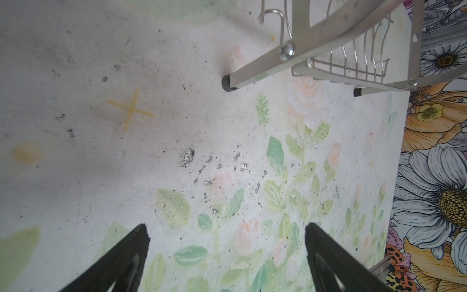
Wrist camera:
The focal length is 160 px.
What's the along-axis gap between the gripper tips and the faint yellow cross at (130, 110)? around 6.3 cm
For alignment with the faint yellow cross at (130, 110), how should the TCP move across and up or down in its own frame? left 7.7 cm, up 5.0 cm
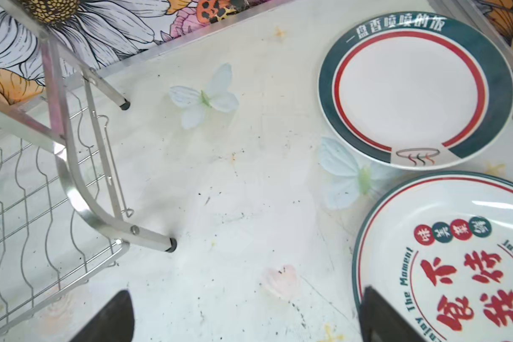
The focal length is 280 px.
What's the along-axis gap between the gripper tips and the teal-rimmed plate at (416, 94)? around 27.1 cm
